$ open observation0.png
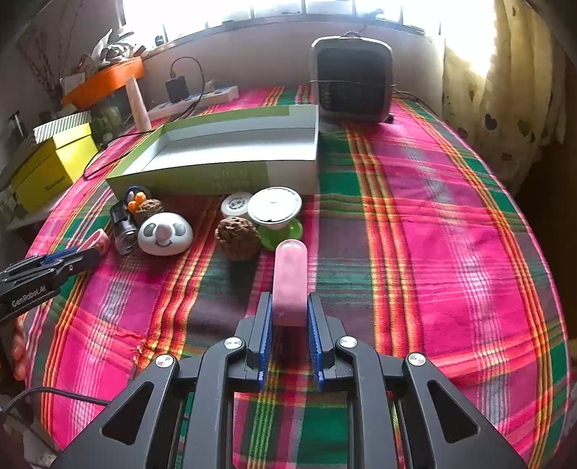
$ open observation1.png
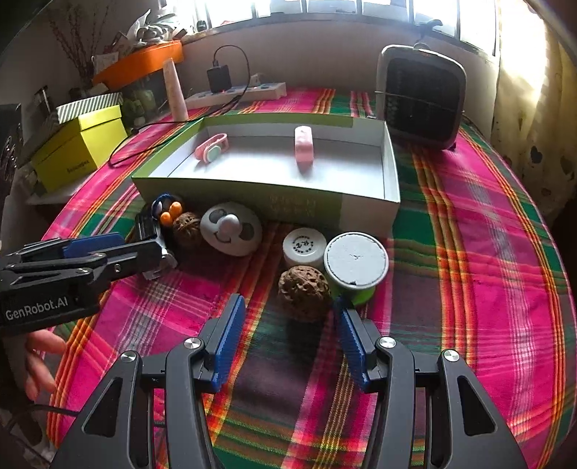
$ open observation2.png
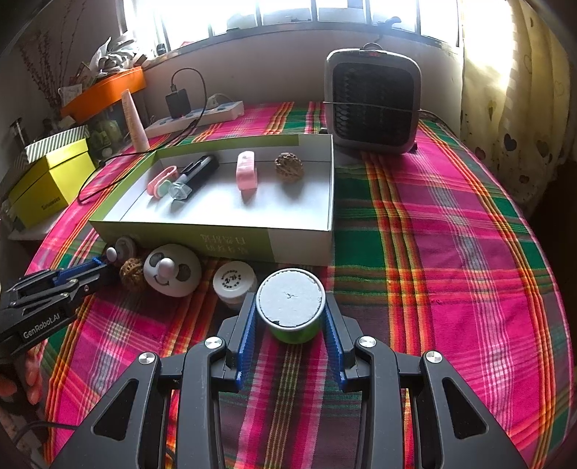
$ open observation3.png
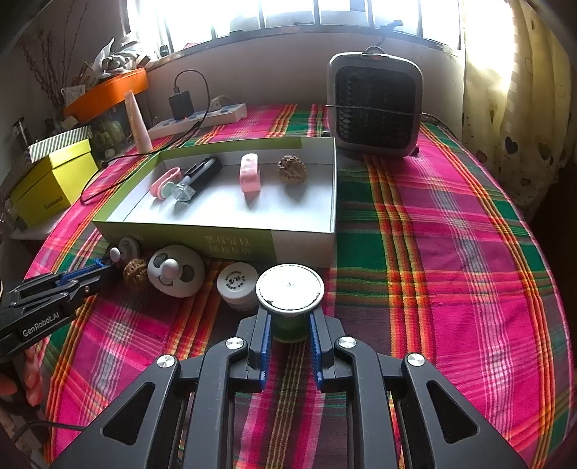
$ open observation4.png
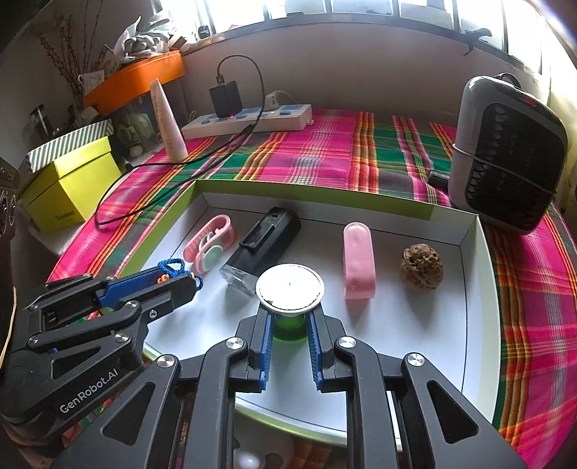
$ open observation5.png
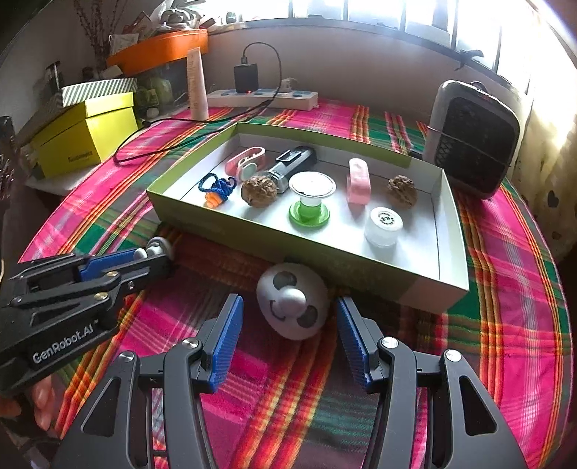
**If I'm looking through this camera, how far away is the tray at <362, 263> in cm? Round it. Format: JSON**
{"result_cm": 12}

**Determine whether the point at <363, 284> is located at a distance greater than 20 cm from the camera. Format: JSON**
{"result": false}

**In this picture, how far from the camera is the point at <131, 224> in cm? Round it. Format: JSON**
{"result_cm": 18}

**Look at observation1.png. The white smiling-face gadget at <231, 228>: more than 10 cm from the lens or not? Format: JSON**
{"result": true}

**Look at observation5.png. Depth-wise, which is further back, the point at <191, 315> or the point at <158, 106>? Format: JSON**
{"result": "point at <158, 106>"}

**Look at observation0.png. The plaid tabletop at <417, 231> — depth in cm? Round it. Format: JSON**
{"result_cm": 16}

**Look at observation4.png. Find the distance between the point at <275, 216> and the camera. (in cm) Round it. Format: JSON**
{"result_cm": 17}

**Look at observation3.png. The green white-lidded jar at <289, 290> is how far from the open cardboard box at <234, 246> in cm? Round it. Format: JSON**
{"result_cm": 6}

